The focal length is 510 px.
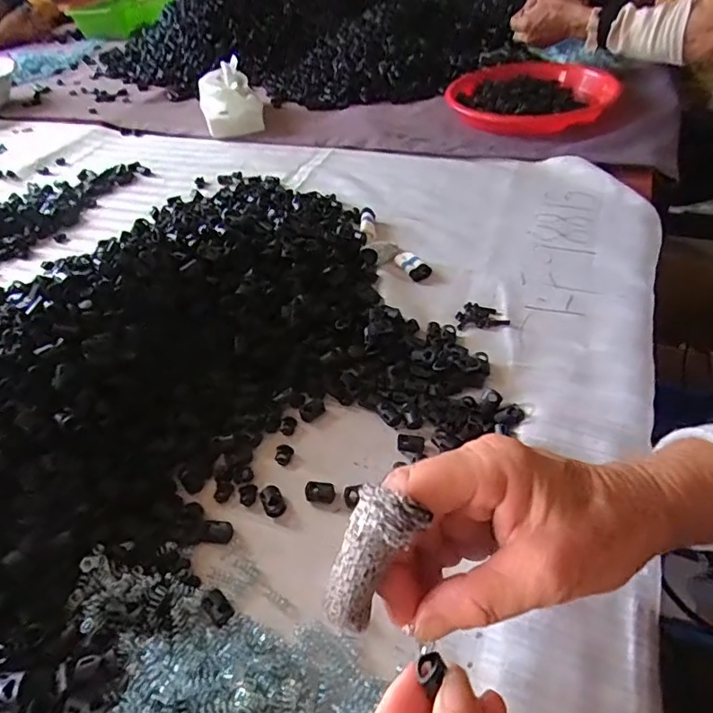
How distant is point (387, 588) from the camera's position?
0.206 m

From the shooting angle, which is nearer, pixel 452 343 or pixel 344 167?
pixel 452 343

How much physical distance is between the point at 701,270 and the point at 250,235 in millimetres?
638

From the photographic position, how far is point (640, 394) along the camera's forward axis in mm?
377

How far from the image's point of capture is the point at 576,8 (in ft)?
2.012

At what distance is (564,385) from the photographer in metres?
0.390

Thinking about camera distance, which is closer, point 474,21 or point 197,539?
point 197,539

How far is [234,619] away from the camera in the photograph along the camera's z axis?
0.296m

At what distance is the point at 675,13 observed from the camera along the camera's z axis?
528mm

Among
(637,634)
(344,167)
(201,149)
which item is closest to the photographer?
(637,634)

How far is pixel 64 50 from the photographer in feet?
4.020

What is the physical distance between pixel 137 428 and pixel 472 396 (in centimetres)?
24.6

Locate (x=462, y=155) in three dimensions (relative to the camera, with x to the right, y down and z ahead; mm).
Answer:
(136, -258, 658)

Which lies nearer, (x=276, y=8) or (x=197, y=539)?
(x=197, y=539)

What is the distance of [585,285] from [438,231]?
0.574 feet

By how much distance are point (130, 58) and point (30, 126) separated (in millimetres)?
299

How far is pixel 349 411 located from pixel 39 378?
219 mm

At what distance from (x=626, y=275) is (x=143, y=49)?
3.604ft

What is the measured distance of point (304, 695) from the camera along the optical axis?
0.264 metres

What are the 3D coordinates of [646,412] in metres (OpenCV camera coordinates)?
(0.206, 0.040, 0.365)

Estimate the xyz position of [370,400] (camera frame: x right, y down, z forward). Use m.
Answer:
(0.011, 0.036, 0.412)

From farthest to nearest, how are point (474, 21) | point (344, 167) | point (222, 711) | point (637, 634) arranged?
point (474, 21), point (344, 167), point (637, 634), point (222, 711)

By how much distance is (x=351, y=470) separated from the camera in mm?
371
